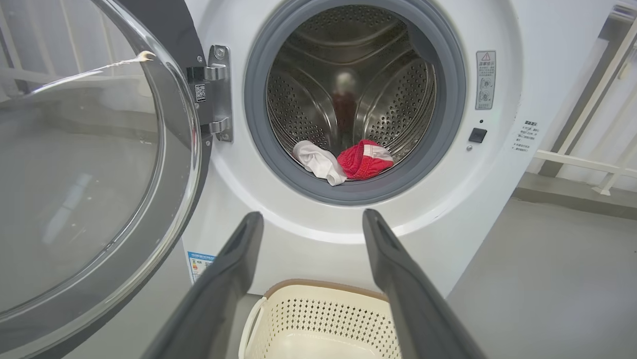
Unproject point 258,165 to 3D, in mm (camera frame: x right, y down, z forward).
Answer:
(-107, -24, 446)

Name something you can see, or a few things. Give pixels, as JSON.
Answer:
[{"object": "perforated steel drum", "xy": [352, 72]}]

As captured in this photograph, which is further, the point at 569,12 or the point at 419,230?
the point at 419,230

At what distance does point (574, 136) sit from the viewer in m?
1.190

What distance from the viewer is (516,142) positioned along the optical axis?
36.3 cm

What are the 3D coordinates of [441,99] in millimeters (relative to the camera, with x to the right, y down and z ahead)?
(186, -121, 376)

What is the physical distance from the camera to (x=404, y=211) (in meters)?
0.457

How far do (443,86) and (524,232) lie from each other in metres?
1.066

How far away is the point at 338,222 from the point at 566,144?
1453mm

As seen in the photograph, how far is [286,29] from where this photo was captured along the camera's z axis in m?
0.344

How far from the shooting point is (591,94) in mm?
1104

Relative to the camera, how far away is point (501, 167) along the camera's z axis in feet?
1.255

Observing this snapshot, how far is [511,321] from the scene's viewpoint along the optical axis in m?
0.645

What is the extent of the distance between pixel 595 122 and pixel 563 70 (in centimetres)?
133.7

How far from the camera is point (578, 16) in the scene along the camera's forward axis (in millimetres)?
279

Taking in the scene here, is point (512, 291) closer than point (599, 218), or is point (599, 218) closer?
point (512, 291)

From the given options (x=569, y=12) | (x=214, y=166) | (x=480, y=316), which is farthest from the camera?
(x=480, y=316)

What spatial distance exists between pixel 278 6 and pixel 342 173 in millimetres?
287
